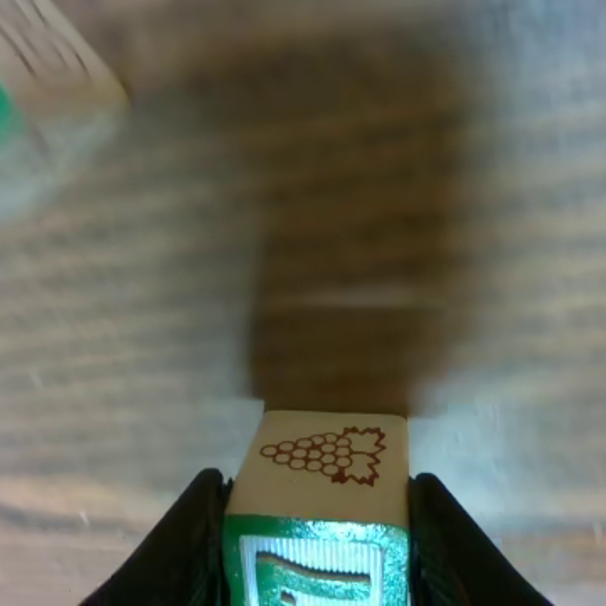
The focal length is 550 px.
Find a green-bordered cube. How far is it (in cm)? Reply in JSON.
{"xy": [315, 515], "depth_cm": 8.1}
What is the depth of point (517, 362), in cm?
10.2
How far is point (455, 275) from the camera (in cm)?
9.8
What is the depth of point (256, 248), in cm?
10.0
